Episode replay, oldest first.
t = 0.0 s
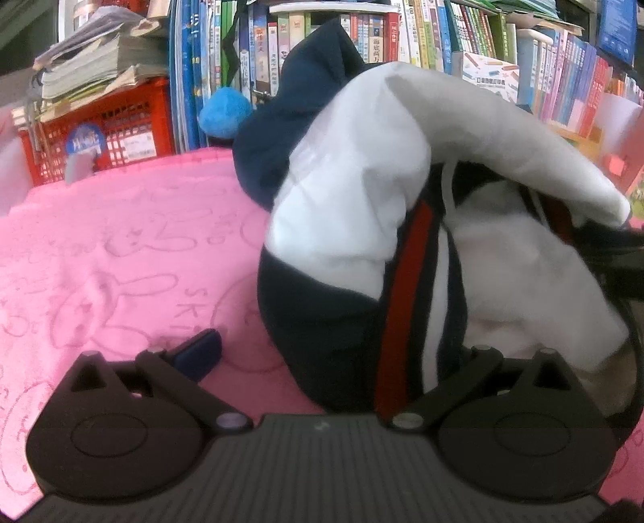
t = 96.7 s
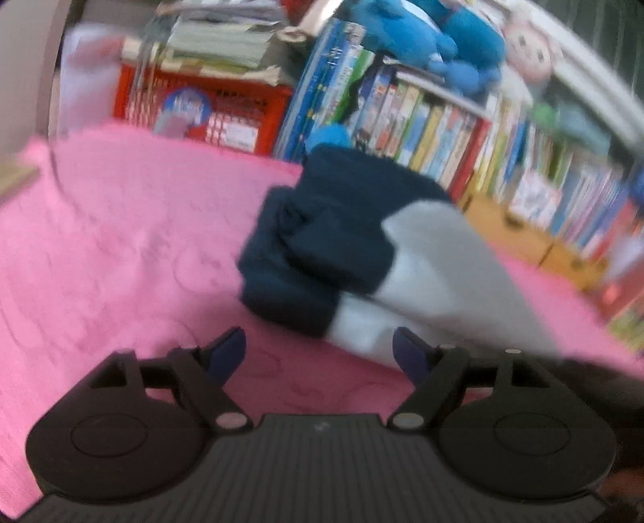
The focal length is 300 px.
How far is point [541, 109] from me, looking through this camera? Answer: The depth is 495mm.
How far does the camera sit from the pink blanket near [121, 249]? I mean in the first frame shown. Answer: I'd estimate 217mm.
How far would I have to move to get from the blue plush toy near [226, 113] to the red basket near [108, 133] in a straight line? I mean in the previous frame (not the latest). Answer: About 222mm apart.
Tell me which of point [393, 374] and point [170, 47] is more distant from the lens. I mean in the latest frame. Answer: Probably point [170, 47].
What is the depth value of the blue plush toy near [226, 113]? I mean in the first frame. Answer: Somewhere near 360mm.
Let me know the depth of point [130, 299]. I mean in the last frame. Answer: About 159mm from the camera.
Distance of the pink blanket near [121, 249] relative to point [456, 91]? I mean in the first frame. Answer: roughly 269mm
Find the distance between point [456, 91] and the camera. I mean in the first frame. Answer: I'd say 123mm.
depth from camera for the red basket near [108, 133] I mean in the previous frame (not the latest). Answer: Maybe 372mm.
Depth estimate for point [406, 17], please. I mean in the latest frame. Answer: It's roughly 373mm from the lens.
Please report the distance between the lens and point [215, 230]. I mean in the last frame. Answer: 257mm.
